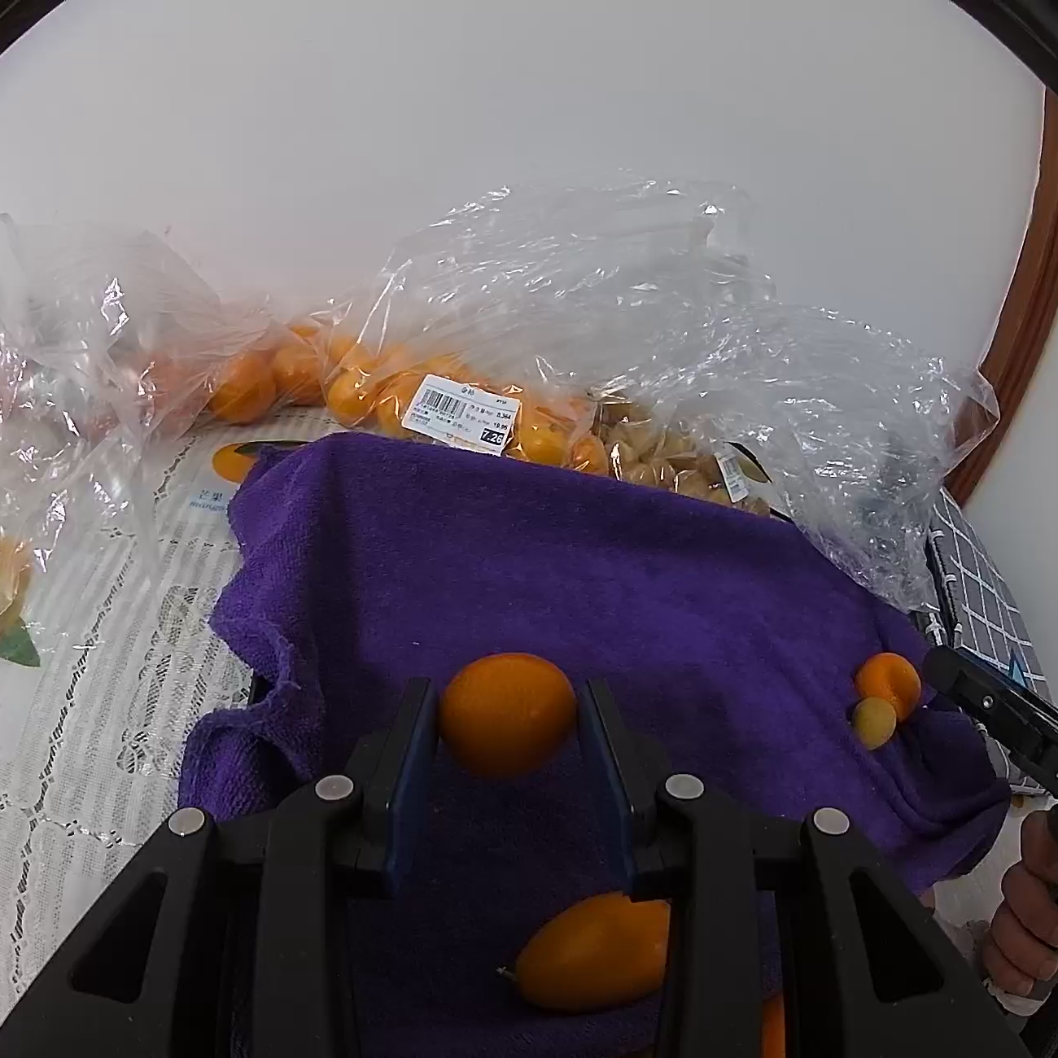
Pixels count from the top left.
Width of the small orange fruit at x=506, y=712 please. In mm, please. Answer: 32 millimeters
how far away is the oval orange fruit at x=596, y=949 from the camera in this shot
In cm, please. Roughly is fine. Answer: 9 centimeters
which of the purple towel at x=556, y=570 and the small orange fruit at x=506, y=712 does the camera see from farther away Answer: the purple towel
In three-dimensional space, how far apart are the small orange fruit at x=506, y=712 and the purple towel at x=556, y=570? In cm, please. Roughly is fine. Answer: 11 centimeters
